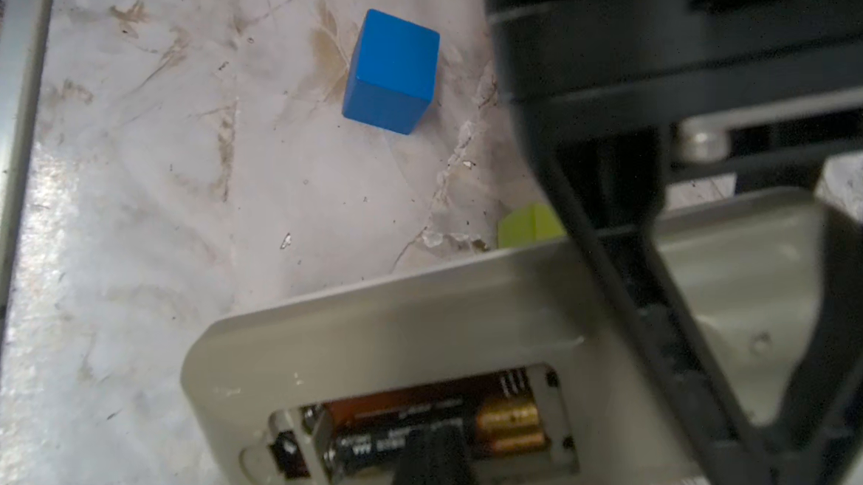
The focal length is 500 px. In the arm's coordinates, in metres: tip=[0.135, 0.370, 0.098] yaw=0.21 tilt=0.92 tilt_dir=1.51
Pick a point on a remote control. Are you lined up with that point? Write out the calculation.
Remote control: pixel (387, 337)
Going straight down, the gripper lands at: (345, 429)
Gap right in the image: about -0.010 m, after correcting for the viewing angle (in raw pixels, the point is right of the landing spot)
Gap up in the image: about 0.019 m
Image right, in the arm's axes = (cos(yaw), sin(yaw)) = (cos(0.21), sin(0.21)) = (0.978, 0.208)
Image up, in the arm's axes = (-sin(yaw), cos(yaw)) = (-0.208, 0.978)
Move = gap right * image right + gap up * image up = -0.010 * (0.978, 0.208) + 0.019 * (-0.208, 0.978) = (-0.014, 0.017) m
Target = tip + move = (0.135, 0.370) + (-0.014, 0.017) = (0.121, 0.387) m
Length of the move = sqrt((-0.014)^2 + 0.017^2) = 0.022 m
Lined up (within 0.02 m)? 0.022 >= 0.02, so no
